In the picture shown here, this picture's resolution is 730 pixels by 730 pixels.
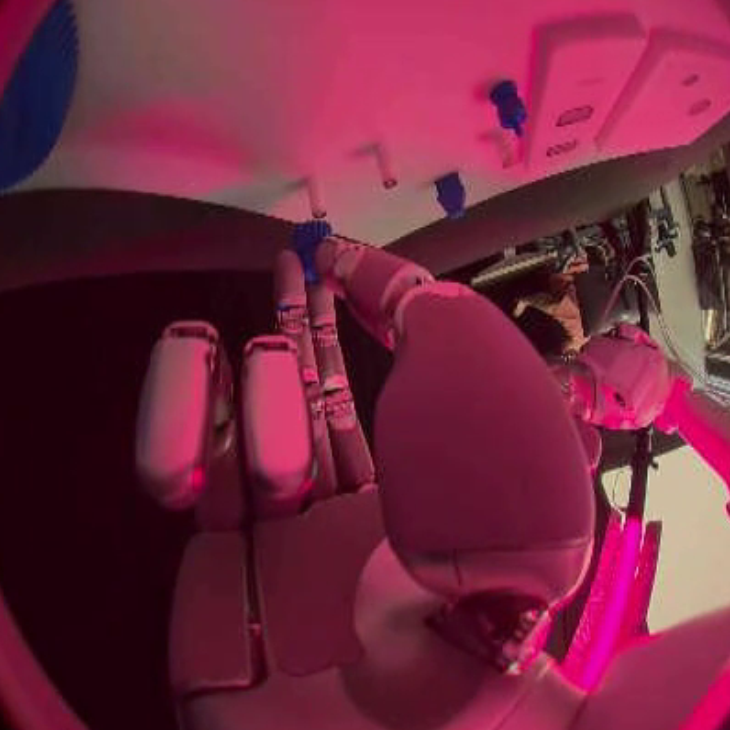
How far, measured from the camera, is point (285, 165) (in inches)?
4.20

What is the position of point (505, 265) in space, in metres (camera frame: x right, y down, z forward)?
(0.859, -0.486, 1.325)

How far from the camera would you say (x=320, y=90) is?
0.07m

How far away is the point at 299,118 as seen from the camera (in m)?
0.08

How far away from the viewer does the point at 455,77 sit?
72 mm

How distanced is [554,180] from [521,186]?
44 mm

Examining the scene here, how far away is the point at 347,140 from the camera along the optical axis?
10.2 centimetres

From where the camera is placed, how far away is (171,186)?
0.09 meters

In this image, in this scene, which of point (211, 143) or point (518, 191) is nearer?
point (211, 143)

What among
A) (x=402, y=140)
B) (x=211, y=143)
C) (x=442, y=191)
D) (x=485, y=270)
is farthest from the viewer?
(x=485, y=270)

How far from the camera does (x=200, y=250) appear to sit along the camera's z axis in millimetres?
163

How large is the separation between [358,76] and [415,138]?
0.178 ft

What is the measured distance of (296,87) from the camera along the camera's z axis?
0.215 feet

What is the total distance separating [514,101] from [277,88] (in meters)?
0.11

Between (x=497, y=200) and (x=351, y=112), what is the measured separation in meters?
0.21

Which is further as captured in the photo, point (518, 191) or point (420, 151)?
point (518, 191)

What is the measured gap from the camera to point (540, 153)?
0.12 meters

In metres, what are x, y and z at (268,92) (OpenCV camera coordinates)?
(-0.036, -0.077, 0.064)

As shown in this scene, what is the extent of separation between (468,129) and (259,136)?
0.361ft

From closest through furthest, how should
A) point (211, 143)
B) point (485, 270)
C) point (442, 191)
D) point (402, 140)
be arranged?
point (211, 143), point (402, 140), point (442, 191), point (485, 270)

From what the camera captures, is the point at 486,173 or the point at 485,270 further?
the point at 485,270

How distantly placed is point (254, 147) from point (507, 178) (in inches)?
7.93

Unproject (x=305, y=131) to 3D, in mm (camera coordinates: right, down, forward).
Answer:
(-27, -82, 89)
